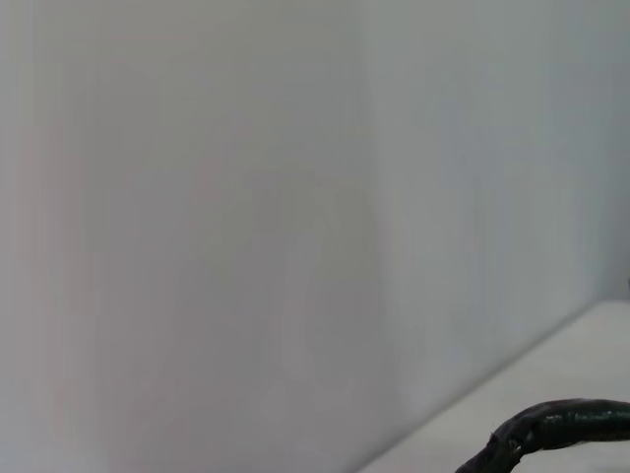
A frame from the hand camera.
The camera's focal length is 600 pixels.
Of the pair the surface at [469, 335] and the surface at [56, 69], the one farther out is the surface at [469, 335].
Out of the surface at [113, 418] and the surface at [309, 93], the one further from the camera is the surface at [309, 93].
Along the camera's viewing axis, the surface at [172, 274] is 0.386 meters out.
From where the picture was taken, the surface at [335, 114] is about 0.460 meters away.
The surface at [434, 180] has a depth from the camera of 0.553 meters.
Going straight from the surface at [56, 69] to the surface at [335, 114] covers 0.208 meters.
